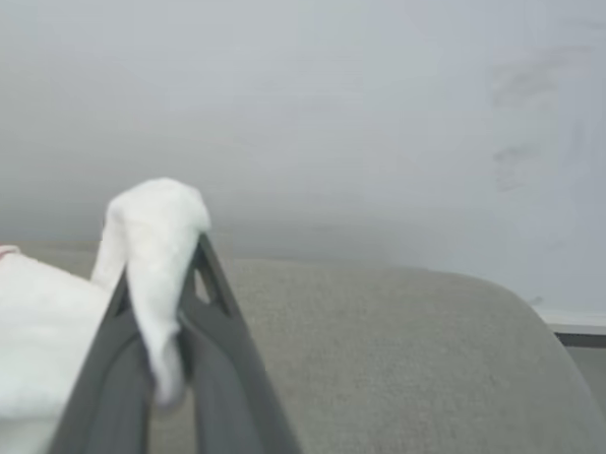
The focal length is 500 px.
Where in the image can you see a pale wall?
(230, 3)

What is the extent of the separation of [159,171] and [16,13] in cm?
22.1

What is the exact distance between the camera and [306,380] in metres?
0.392

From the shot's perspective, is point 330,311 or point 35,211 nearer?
point 330,311

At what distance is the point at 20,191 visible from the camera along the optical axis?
21.37 inches

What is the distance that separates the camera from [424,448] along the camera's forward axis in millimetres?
378

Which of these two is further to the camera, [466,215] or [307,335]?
[466,215]

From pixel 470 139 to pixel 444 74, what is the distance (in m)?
0.089

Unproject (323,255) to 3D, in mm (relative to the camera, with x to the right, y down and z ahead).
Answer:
(24, 36, 683)

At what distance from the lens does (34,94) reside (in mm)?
458

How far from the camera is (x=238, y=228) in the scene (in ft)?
2.071

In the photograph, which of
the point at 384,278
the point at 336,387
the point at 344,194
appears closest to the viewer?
the point at 336,387

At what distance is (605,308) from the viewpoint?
2.745ft

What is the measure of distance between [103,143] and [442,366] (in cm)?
38.7

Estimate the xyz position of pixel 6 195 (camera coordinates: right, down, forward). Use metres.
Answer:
(-0.357, -0.038, 0.542)

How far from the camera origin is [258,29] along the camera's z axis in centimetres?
45.3

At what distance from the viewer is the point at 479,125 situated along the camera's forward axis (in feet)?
1.846

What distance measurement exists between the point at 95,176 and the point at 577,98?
500mm
